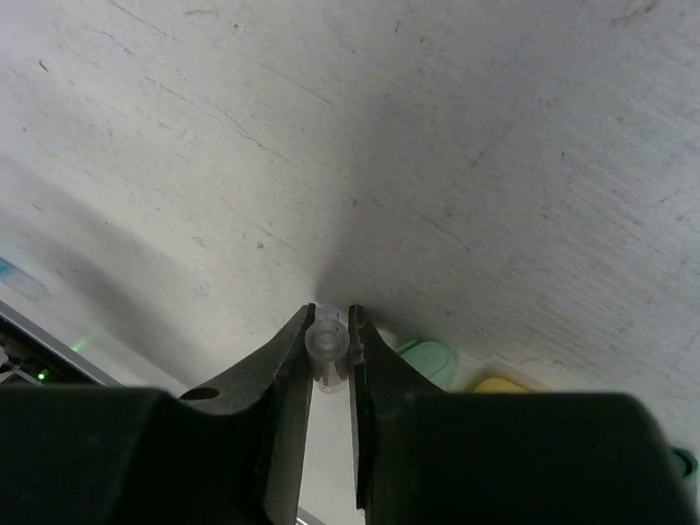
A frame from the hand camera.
Q: how much do we shift the wrist sideways to center the fingers on the green cap near (427, 357)
Report lengths in cm. No need to be exact. Just the number. Use signs: + is right.
A: +3
Q: What's the camera's distance to the green cap near (427, 357) in cm? No need to be exact. Just the number.
A: 14
